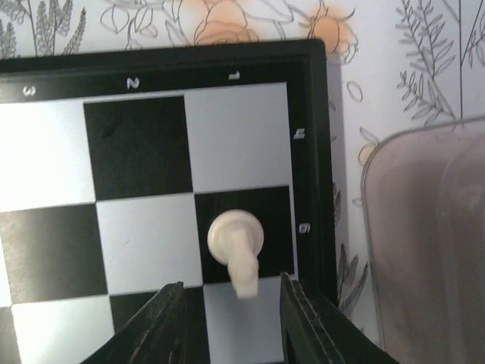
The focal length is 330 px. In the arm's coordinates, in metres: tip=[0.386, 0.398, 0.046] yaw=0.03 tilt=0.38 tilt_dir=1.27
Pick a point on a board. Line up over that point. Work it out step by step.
Board: pixel (82, 168)
Spot straight below the gripper: (235, 280)
Offset right in the image ≈ -0.049 m
Offset up in the image ≈ 0.038 m
Image right, in the arm's axes = (cos(yaw), sin(yaw)) = (cos(0.03), sin(0.03)) = (1.000, 0.030)
Image up, in the arm's axes = (-sin(yaw), cos(yaw)) = (-0.030, 1.000)
Move = offset right × image right + offset up × image up = -0.049 × (1.000, 0.030) + 0.038 × (-0.030, 1.000) = (-0.050, 0.037) m
Goal = tip + move = (0.386, 0.398) + (-0.050, 0.037) = (0.336, 0.435) m
Distance to move = √((-0.050)² + 0.037²) = 0.062 m
Lined up to begin with (within 0.02 m)? 0.062 ≥ 0.02, so no
